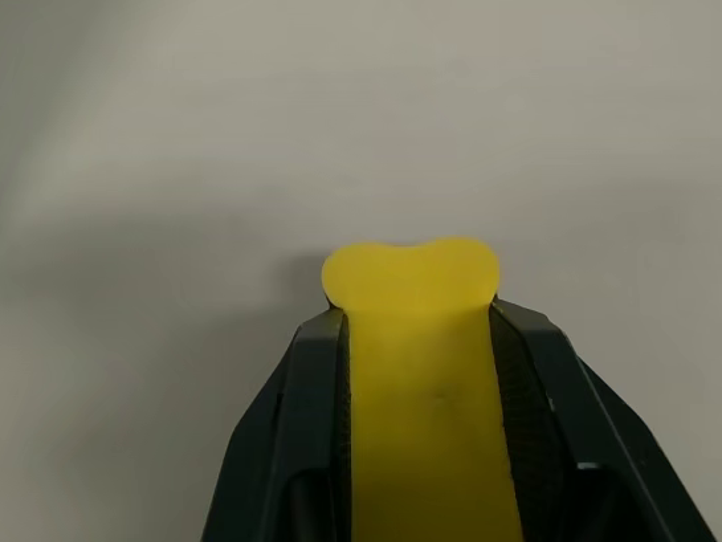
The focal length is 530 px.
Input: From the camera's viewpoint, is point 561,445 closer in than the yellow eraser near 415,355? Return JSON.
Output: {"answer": true}
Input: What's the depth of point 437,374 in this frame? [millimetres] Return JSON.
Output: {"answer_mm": 89}
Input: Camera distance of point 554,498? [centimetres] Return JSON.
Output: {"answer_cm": 6.4}
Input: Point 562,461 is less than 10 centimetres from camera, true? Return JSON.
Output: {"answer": true}
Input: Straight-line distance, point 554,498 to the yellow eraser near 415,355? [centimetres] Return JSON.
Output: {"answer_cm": 3.4}
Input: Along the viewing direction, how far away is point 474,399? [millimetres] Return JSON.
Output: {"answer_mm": 87}
